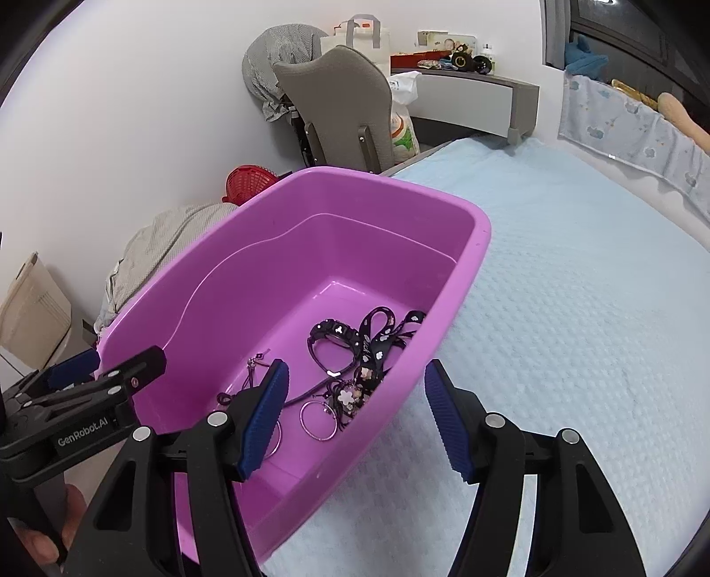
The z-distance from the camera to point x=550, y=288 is 37.7 centimetres.
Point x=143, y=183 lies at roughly 76.7 centimetres from the camera.
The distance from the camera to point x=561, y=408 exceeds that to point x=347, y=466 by 14.7 centimetres.
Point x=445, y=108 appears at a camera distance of 72.8 centimetres.
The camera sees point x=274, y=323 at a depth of 38.4 centimetres.
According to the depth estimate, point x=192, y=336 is 27.5 centimetres from the camera.
